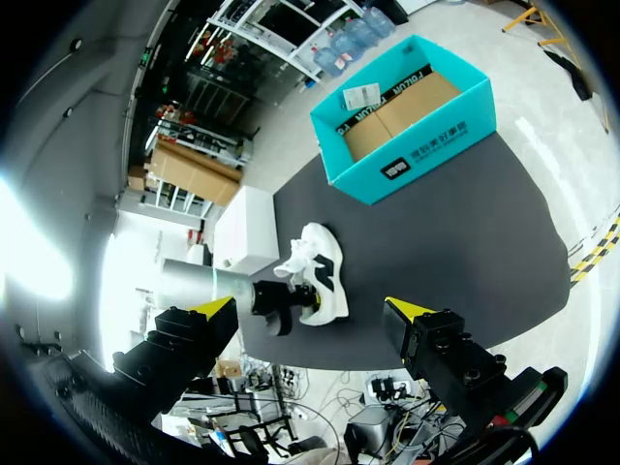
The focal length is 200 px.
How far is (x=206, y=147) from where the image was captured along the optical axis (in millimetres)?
3000

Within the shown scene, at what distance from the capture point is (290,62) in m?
1.988

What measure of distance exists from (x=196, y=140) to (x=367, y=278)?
3552mm

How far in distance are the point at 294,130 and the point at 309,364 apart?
8.404 feet

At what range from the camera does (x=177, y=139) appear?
8.569 ft

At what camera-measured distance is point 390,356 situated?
379mm

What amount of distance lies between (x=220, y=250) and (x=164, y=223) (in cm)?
441.6

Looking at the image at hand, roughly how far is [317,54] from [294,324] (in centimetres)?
266.1

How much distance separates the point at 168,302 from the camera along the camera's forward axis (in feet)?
0.892

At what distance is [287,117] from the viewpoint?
2698mm

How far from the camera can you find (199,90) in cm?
346.0

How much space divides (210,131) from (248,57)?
1.656 metres

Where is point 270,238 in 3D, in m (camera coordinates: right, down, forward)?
(-0.156, 0.039, 0.775)

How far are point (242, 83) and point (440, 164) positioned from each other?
12.486ft

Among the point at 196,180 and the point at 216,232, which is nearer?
the point at 216,232

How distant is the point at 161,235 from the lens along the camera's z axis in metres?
3.875

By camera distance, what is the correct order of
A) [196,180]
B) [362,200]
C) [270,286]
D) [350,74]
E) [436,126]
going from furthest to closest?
[196,180] → [350,74] → [362,200] → [270,286] → [436,126]

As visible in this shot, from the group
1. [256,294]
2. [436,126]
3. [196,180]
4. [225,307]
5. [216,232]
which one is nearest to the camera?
[225,307]

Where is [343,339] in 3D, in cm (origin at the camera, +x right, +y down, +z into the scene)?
(8.5, 29.5, 48.5)

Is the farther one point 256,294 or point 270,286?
point 270,286

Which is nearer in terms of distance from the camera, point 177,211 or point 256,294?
point 256,294

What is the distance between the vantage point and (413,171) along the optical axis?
403mm

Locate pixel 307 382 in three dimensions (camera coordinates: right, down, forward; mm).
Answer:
(-35, 1358, 1444)
